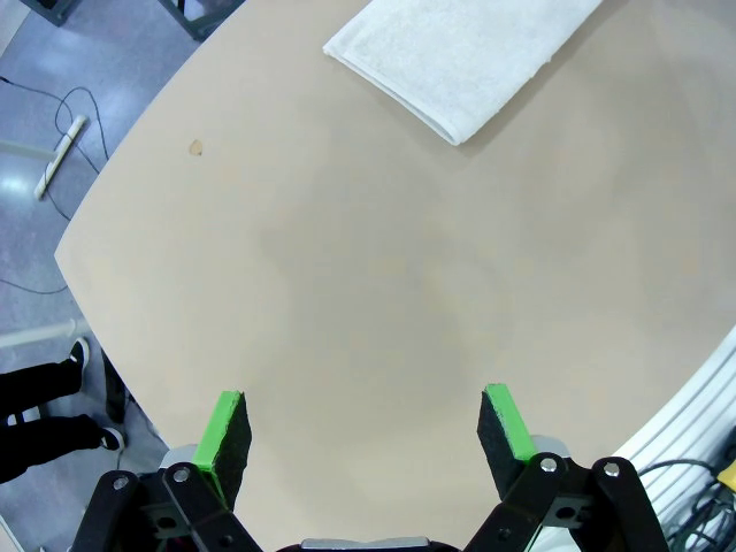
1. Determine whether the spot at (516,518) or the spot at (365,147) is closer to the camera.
the spot at (516,518)
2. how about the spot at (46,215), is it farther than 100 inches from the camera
no
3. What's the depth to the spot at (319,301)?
14.4 inches
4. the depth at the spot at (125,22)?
56.5 inches
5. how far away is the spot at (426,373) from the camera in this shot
13.7 inches
